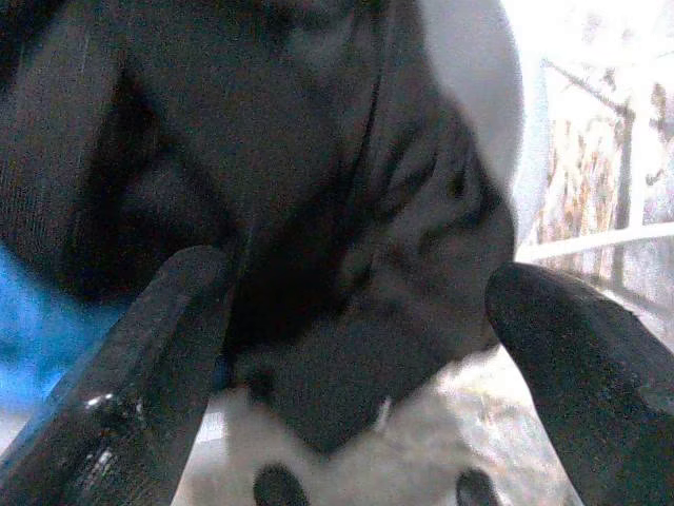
### I'd like the distance from the camera to point [537, 76]. Report lengths in cm. Roughly is fine. Number only.
20

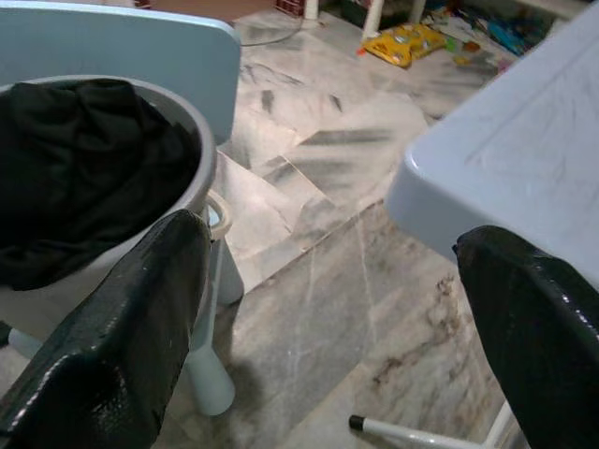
### I'd like the distance from the camera to point [258, 393]. Report lengths in cm. Roughly is fine. Number only.
81

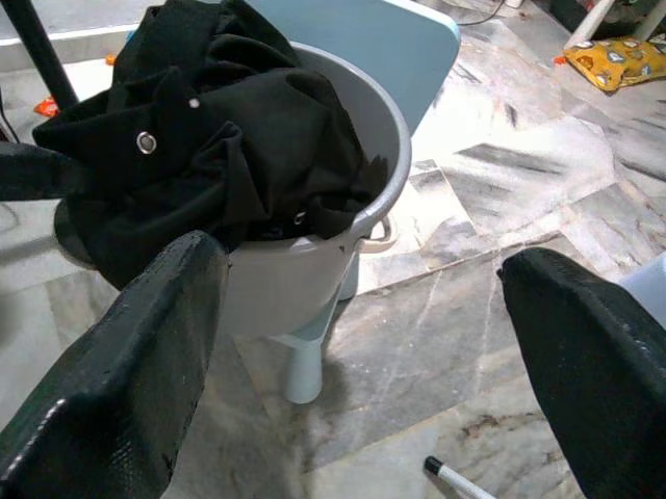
### I'd like the distance from the camera to point [549, 66]. Report lengths in cm. Roughly is fine. Number only.
163

